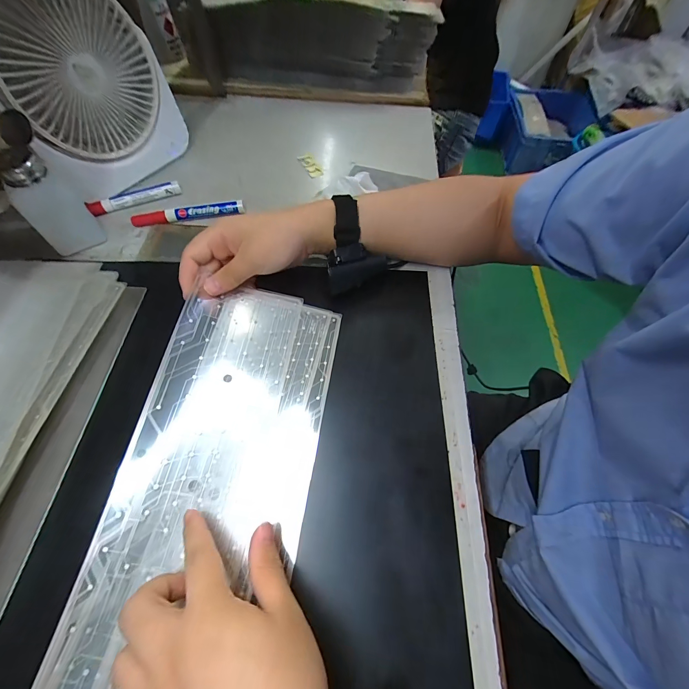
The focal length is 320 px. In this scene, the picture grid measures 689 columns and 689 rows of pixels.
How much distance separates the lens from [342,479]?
272 mm

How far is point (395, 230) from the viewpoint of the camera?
35.9 cm

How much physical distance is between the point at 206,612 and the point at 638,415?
32.7 centimetres

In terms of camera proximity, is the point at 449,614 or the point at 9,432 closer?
the point at 449,614

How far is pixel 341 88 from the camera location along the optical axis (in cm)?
62.7

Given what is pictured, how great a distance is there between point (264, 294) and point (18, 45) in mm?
331

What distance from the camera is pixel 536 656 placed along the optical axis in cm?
34.6

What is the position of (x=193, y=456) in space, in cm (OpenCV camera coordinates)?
(-12.8, 9.5, 27.2)

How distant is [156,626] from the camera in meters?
0.175

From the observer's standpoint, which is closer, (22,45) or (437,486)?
(437,486)

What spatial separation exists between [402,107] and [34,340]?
0.678 metres

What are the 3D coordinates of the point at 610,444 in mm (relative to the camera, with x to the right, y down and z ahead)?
(238, 90, 287)

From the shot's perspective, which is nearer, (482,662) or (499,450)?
(482,662)

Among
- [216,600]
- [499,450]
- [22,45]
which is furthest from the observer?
[499,450]

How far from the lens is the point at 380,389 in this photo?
0.312 m

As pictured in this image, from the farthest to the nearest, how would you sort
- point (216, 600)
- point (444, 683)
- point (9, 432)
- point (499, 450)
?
point (499, 450) → point (9, 432) → point (444, 683) → point (216, 600)

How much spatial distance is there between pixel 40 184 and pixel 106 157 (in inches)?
4.12

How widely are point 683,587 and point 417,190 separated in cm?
37.8

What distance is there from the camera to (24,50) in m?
0.315

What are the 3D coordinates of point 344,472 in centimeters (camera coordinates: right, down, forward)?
(0.0, 10.9, 27.4)

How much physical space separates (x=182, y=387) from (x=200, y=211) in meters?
0.253

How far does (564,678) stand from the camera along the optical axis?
330mm

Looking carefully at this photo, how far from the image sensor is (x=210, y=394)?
296 millimetres
